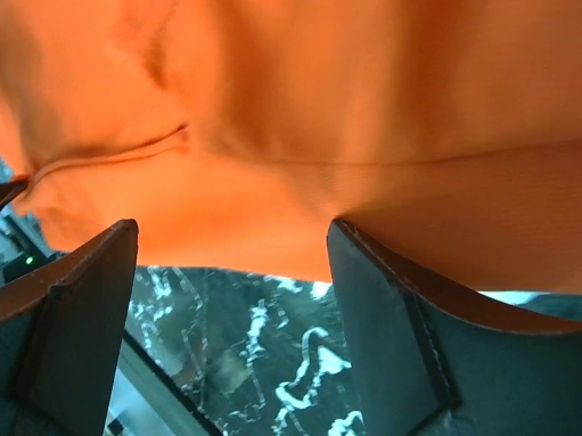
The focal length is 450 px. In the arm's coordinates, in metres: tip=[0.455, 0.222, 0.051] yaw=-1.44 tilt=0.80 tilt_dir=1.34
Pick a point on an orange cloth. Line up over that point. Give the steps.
Orange cloth: pixel (230, 71)
Spot straight below the gripper: (269, 200)
Gap right in the image ≈ -0.014 m
Gap up in the image ≈ 0.047 m
Image right, in the arm's axes = (cos(yaw), sin(yaw)) = (cos(-1.44), sin(-1.44)) = (0.130, -0.991)
Image up, in the arm's axes = (-sin(yaw), cos(yaw)) = (0.991, 0.130)
Move = gap right · image right + gap up · image up = -0.014 · (0.130, -0.991) + 0.047 · (0.991, 0.130) = (0.045, 0.020) m
Goal = tip + move = (0.455, 0.222) + (0.045, 0.020) = (0.500, 0.242) m
Length of the move = √(0.045² + 0.020²) = 0.049 m
Lined up already (within 0.02 m)? 0.049 ≥ 0.02, so no
